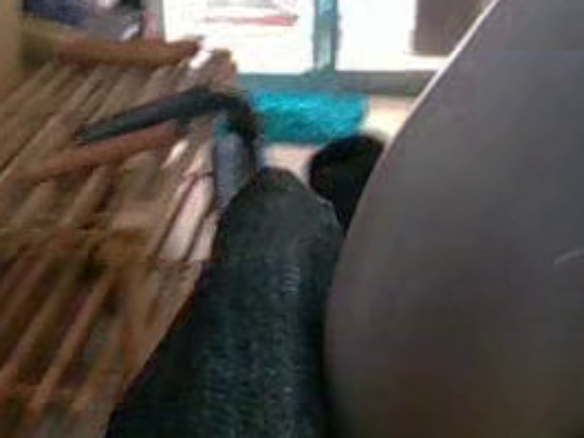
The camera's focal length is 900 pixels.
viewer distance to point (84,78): 1.129 meters
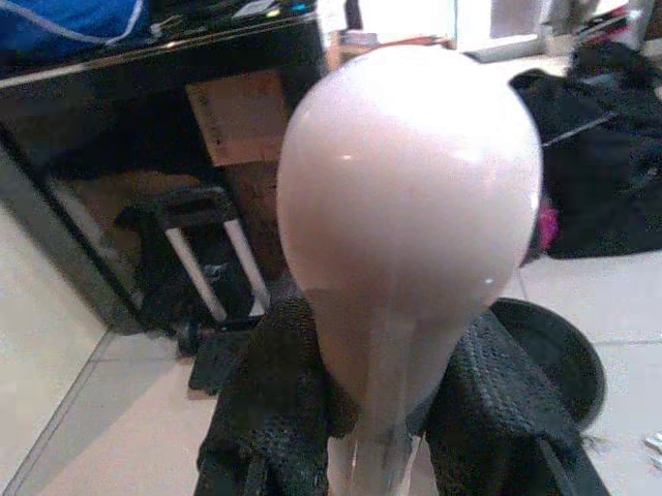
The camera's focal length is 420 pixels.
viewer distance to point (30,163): 0.818 meters
